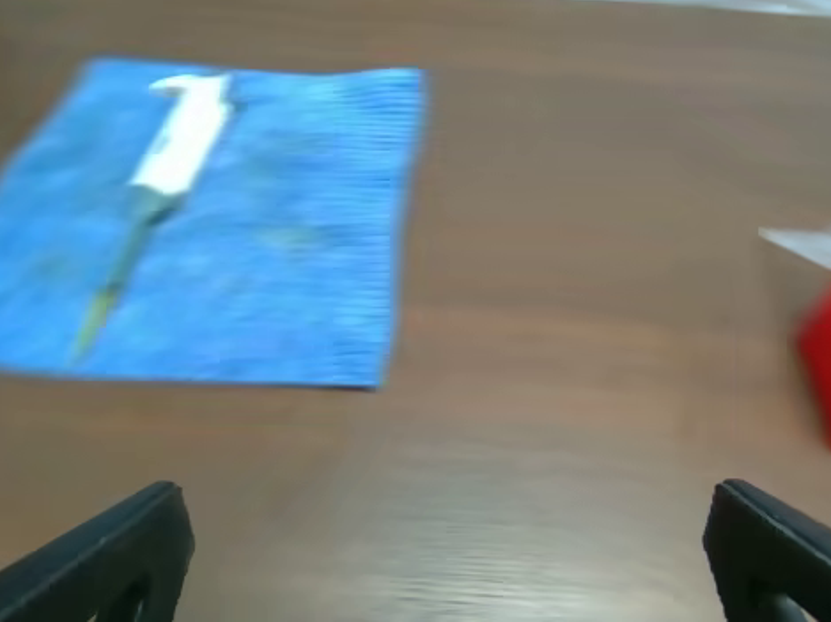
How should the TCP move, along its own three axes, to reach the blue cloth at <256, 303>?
5.1 inches left, then 3.4 inches down, then 9.7 inches forward.

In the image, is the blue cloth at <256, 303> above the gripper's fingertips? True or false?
True.

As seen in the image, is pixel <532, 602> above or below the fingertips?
Below.

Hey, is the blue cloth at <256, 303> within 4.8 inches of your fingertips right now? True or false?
False.

